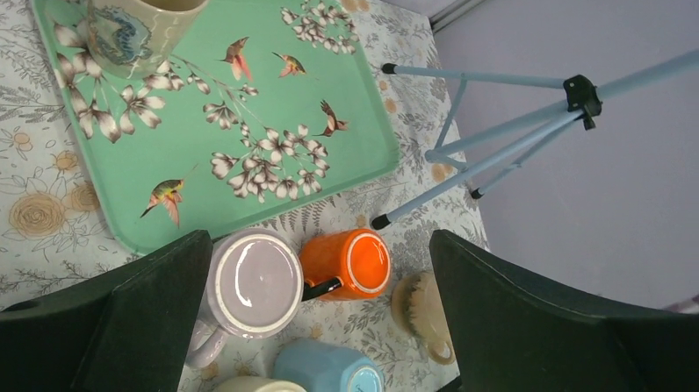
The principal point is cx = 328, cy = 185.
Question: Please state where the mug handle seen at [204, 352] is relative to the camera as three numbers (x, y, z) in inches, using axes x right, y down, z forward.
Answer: (-4.3, 5.7, 12.8)

